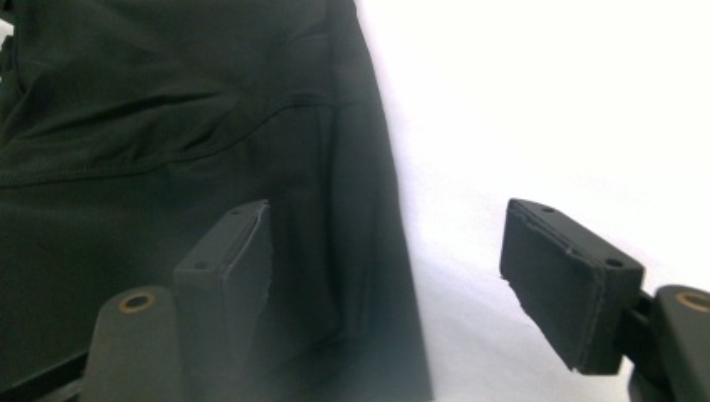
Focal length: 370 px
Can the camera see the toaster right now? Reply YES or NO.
NO.

Can the camera see the cloth right now? Reply YES or NO.
YES.

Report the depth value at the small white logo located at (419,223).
Small white logo not visible.

